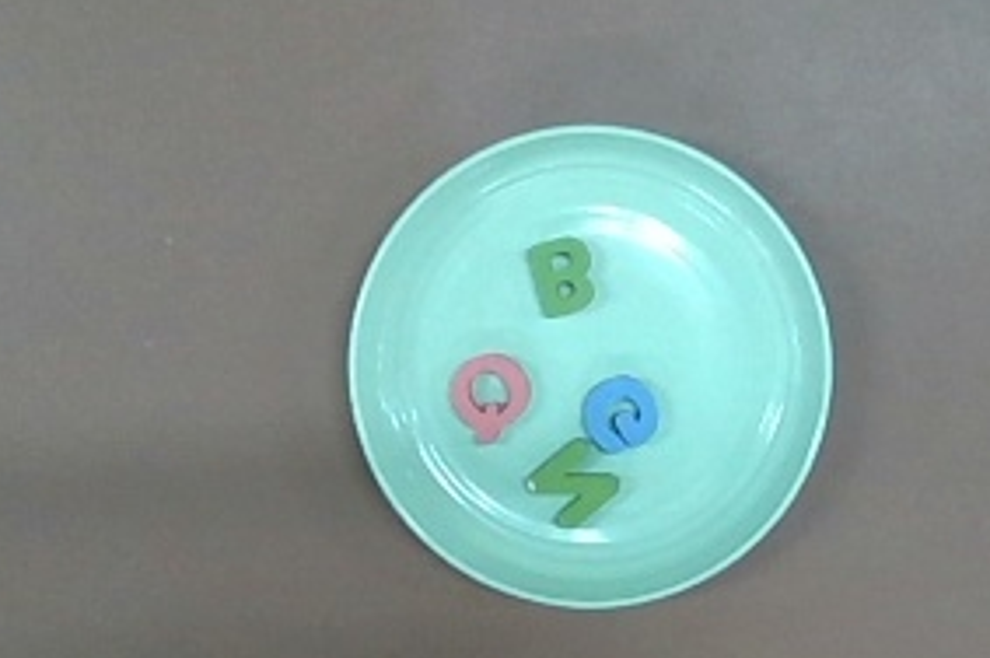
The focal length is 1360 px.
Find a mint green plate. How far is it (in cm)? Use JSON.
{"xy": [589, 320], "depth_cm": 57.5}
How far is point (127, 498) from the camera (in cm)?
59.5
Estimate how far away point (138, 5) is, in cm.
56.2
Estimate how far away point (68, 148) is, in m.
0.57
